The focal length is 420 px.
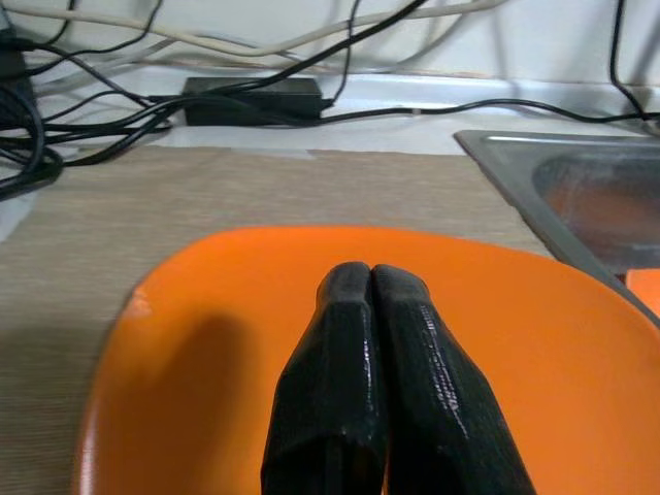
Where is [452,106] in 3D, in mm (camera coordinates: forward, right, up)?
(477, 136, 161)

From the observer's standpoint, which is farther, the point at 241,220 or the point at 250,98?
the point at 250,98

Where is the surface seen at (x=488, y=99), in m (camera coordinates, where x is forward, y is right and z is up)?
(0.484, 0.180, 0.172)

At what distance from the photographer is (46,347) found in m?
0.180

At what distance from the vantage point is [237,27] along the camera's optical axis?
0.414 m

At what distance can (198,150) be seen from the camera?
35.6 centimetres

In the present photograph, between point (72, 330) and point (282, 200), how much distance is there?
15.3 centimetres

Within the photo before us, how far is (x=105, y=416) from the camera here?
146 millimetres

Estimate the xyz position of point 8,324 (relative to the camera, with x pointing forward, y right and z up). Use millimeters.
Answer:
(190, -149, -35)

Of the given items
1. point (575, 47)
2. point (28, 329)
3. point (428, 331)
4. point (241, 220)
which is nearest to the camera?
point (428, 331)

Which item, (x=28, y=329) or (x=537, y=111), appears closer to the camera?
(x=28, y=329)

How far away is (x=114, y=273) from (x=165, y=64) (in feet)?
0.954

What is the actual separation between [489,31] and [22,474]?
0.517 m

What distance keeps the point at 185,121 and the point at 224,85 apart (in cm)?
5.2

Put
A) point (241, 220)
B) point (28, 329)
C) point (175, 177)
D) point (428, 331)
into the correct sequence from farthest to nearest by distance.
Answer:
1. point (175, 177)
2. point (241, 220)
3. point (28, 329)
4. point (428, 331)

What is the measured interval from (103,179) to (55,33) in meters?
0.199

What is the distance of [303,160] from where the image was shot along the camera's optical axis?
355mm

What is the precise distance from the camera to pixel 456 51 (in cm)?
46.0

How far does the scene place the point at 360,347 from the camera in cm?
6.6

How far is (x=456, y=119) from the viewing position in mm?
464

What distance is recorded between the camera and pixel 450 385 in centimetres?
6.1

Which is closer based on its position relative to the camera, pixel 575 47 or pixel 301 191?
pixel 301 191

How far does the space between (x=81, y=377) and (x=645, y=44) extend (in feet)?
2.031
